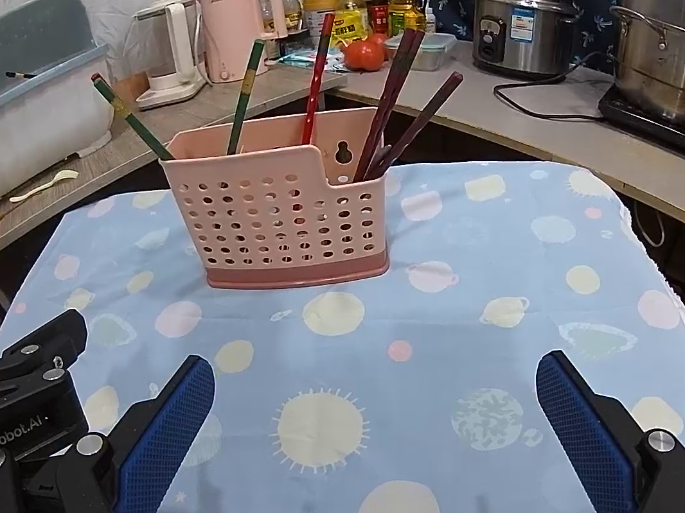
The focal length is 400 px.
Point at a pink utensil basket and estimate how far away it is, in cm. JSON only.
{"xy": [275, 215], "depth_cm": 32.4}
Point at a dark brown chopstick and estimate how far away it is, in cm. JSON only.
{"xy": [386, 157], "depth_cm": 30.7}
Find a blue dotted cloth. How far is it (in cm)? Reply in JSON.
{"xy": [375, 485], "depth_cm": 23.0}
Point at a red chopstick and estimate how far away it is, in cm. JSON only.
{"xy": [329, 18], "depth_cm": 29.7}
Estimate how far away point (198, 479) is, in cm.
23.0
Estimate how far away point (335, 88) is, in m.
0.775
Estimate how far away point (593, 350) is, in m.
0.286
